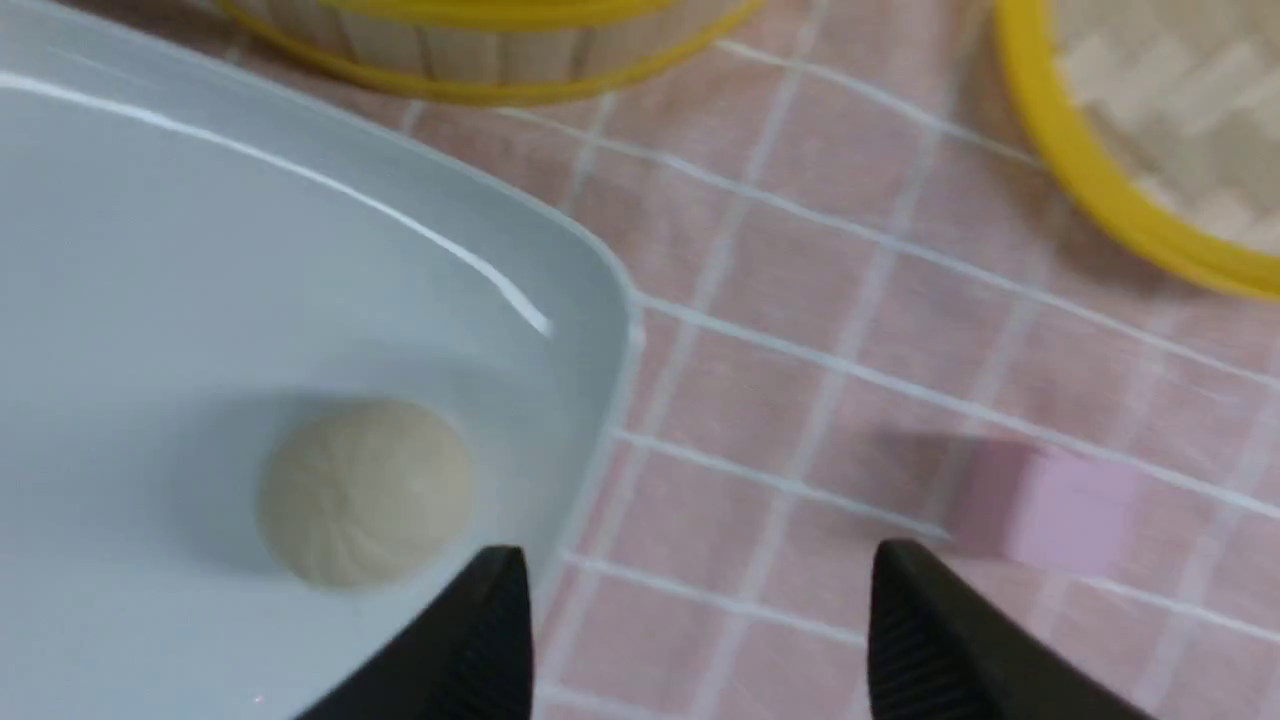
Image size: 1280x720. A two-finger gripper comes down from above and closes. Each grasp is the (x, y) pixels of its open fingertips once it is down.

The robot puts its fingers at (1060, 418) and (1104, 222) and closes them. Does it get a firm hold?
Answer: No

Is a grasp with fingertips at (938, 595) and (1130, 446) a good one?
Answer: Yes

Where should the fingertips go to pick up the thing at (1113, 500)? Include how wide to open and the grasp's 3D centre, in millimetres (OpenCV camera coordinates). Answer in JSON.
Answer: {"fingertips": [[1006, 601], [1044, 403]], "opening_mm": 58, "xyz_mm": [105, 36, 261]}

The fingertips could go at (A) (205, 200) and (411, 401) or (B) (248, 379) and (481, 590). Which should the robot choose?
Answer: B

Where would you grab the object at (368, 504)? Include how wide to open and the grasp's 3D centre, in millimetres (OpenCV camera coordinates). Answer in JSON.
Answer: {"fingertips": [[266, 391], [477, 567]], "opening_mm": 69, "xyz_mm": [-72, 27, 231]}

